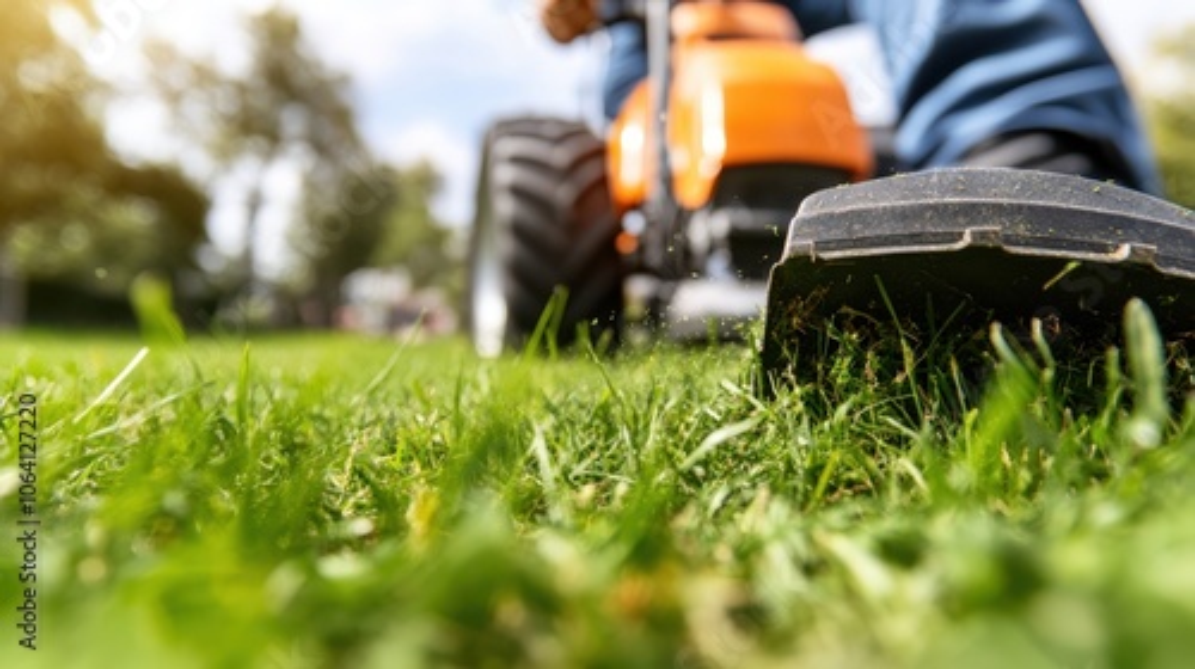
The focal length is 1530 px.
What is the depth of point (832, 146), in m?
2.390
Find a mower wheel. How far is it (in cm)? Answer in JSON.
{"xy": [543, 237], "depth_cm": 293.6}
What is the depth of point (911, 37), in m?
2.377
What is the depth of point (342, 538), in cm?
139.6
